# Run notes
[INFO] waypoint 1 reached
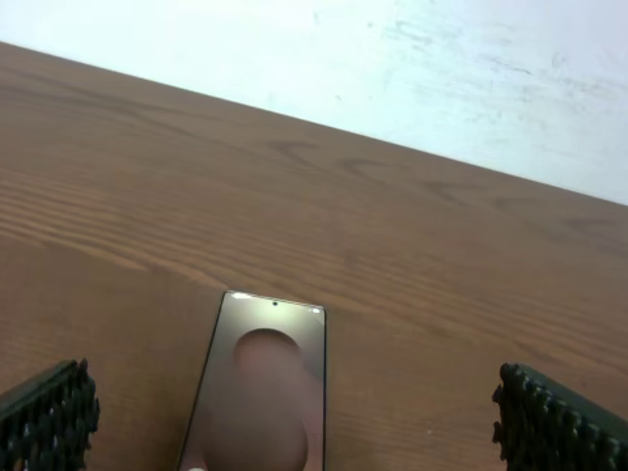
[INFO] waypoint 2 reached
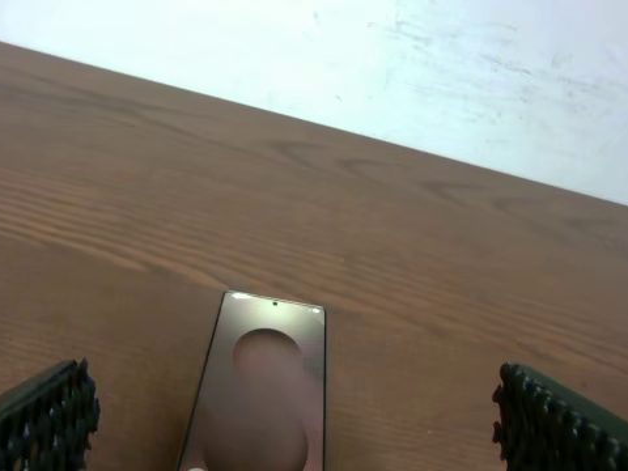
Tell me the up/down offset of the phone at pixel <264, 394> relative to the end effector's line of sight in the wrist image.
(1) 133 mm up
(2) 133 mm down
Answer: 2
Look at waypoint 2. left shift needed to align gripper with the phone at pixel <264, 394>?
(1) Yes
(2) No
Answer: 1
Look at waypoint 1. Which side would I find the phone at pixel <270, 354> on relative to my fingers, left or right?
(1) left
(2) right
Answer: 1
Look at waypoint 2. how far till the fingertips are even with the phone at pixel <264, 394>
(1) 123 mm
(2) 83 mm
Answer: 1
